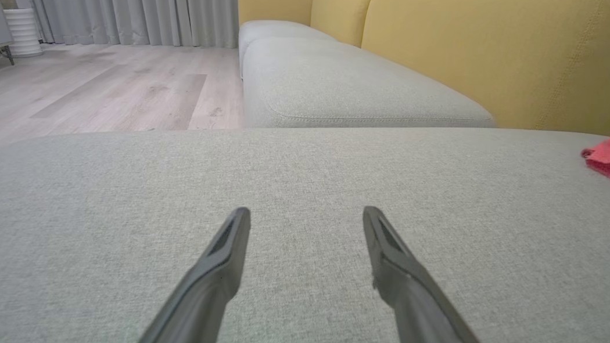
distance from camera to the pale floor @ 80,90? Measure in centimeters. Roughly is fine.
166cm.
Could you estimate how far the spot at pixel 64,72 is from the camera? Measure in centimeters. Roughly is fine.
198cm.
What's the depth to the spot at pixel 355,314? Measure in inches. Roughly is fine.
6in.
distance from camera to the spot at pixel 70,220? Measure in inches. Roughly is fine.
8in.
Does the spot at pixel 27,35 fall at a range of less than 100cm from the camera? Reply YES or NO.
NO.
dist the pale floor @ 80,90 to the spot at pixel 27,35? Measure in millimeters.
1351mm.
